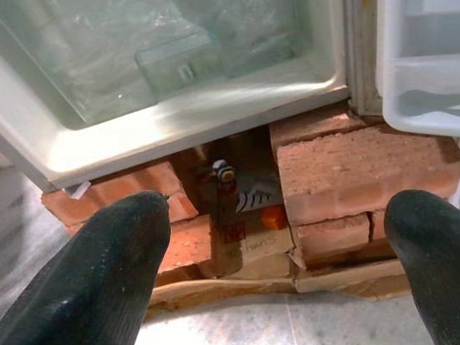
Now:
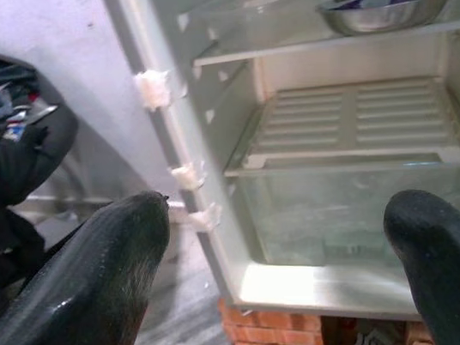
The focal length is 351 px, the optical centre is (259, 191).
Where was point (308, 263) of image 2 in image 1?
[137, 107]
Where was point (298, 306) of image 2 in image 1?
[132, 152]
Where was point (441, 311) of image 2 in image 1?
on the gripper
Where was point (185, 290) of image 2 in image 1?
[35, 226]
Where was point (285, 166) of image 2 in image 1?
out of view
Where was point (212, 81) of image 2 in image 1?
out of view
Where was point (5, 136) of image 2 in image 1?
out of view
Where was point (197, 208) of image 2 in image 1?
out of view
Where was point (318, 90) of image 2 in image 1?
out of view
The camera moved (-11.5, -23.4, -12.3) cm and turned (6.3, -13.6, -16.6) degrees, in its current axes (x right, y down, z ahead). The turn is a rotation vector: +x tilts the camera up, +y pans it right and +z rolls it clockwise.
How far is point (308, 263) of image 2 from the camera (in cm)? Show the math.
Match in image 1: (137, 107)
Lens distortion: small
Without the rotation = (137, 107) rotated by (-6.3, 13.6, 16.6) degrees = (247, 132)
Parallax in y = 132 - 263 = -131 px
Pixels from centre = 132 - 191 = -59 px
Depth = (focal length · move down - pixels from centre · move ahead) / parallax = (351 · (-23.4) - (-59) · (-12.3)) / (-131) = (-8213.4 - 725.7) / (-131) = -8939.1 / (-131) = 68.2 cm
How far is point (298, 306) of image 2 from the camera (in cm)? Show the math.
Match in image 1: (132, 152)
Lens distortion: small
Without the rotation = (132, 152) rotated by (-6.3, 13.6, 16.6) degrees = (230, 170)
Parallax in y = 170 - 306 = -136 px
Pixels from centre = 170 - 191 = -21 px
Depth = (focal length · move down - pixels from centre · move ahead) / parallax = (351 · (-23.4) - (-21) · (-12.3)) / (-136) = (-8213.4 - 258.3) / (-136) = -8471.7 / (-136) = 62.3 cm
